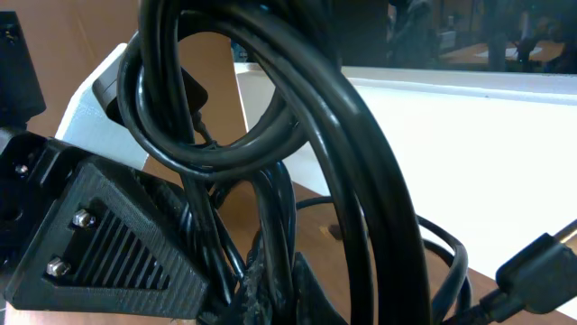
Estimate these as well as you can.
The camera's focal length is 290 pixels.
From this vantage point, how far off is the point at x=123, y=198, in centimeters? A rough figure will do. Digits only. 12
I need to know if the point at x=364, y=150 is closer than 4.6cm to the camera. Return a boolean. False
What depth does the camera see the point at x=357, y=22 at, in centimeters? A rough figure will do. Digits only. 114
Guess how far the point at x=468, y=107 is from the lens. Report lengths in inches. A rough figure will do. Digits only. 20
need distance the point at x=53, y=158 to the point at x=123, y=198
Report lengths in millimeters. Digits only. 36
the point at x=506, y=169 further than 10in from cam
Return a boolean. True
